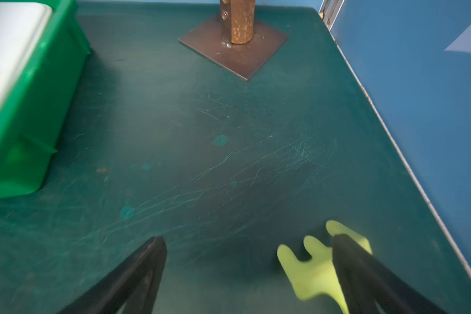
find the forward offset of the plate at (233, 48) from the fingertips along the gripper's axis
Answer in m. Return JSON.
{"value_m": 0.279}
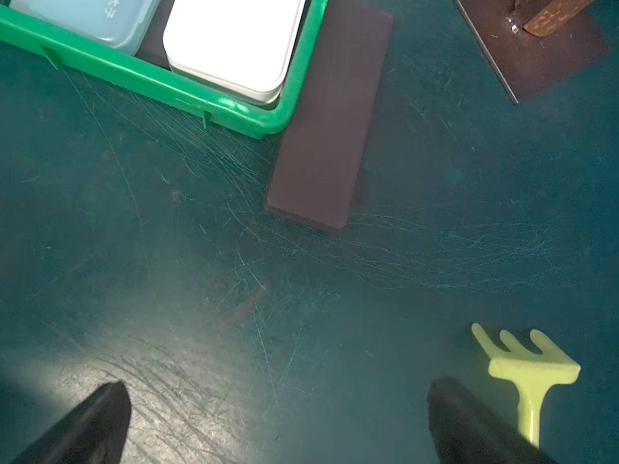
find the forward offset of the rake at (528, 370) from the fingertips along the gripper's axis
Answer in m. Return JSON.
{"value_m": 0.116}
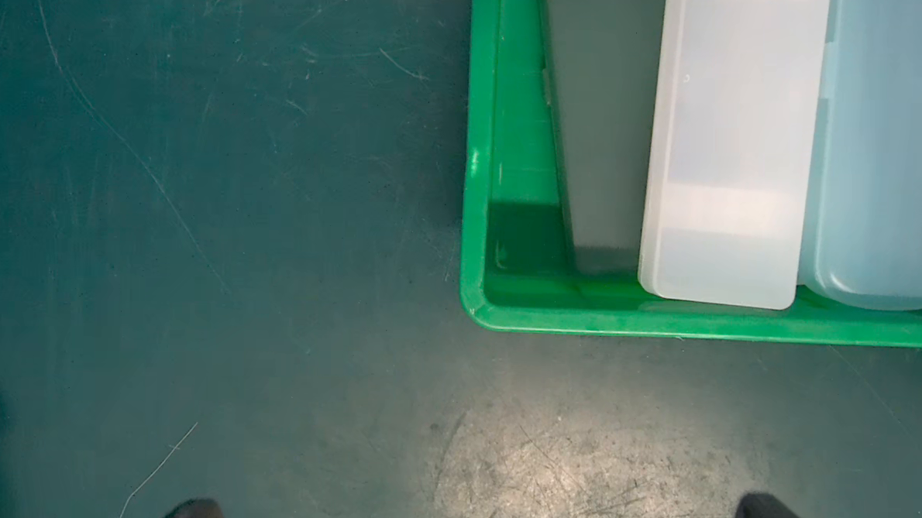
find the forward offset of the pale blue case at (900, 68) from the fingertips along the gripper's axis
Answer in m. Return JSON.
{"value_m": 0.190}
